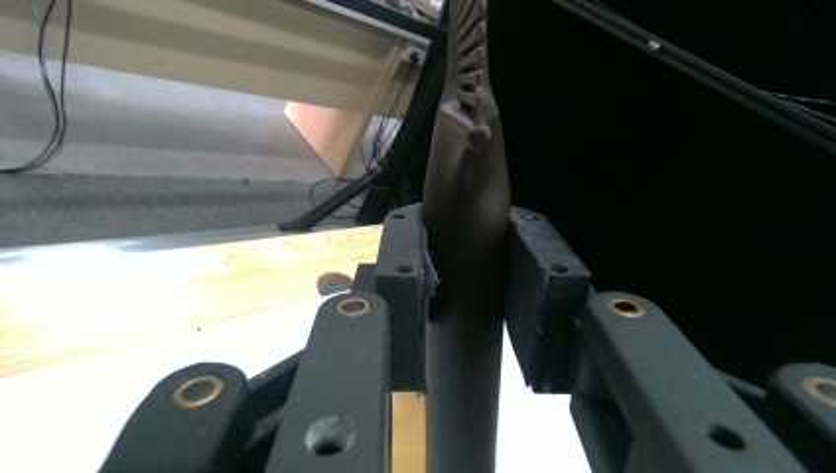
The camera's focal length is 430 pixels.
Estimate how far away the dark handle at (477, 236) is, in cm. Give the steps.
Real span ≈ 1.7 cm
Edges: (430, 236), (507, 236)
Span in pixels = 507 - 430 = 77 px
Distance from the camera = focal length × real span / span in pixels = 430 × 1.7 / 77 = 9.5 cm
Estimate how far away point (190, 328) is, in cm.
30.9
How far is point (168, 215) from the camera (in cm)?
130.5
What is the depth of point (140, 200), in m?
1.298
